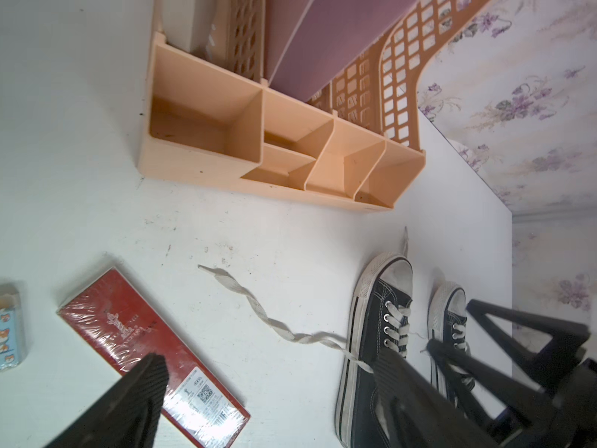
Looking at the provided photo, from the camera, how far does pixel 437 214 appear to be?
0.55 metres

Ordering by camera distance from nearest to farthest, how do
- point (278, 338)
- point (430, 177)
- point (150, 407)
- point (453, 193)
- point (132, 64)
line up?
point (150, 407) < point (132, 64) < point (278, 338) < point (430, 177) < point (453, 193)

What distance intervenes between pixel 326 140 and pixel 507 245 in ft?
2.54

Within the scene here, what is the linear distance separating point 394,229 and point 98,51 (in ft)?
1.48

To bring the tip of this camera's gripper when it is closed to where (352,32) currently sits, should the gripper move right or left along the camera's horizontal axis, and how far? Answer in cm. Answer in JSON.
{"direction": "right", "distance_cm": 4.8}

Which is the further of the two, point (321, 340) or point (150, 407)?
point (321, 340)

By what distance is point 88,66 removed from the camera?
202 mm

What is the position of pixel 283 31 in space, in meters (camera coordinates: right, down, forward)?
(-0.011, -0.127, 0.175)

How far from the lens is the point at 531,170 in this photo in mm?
674

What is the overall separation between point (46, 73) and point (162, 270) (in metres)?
0.18

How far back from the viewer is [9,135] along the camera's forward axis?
16.8 cm

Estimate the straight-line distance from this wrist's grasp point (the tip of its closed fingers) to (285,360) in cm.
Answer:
22.6

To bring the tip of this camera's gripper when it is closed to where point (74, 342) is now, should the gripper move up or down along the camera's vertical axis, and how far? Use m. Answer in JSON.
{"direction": "down", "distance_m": 0.038}

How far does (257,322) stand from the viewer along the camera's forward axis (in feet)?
0.92

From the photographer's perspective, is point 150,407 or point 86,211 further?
point 86,211

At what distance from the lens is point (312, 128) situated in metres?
0.26

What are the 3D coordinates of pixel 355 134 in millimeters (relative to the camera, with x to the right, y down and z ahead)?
(59, -91, 277)

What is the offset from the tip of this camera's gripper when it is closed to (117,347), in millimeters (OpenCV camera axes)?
(-136, 44, 93)

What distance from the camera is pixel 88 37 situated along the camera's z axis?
0.20 meters

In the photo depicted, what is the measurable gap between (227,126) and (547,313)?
0.98m

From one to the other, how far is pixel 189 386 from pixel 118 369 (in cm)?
6.1

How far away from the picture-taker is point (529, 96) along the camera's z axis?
51.1 cm

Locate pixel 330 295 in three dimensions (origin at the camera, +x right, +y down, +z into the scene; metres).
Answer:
(0.041, 0.090, 0.349)

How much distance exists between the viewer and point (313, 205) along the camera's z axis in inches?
13.54

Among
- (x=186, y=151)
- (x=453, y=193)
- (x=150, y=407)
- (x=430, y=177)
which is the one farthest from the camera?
(x=453, y=193)

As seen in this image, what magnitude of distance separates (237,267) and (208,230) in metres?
0.05

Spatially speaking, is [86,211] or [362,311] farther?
[362,311]
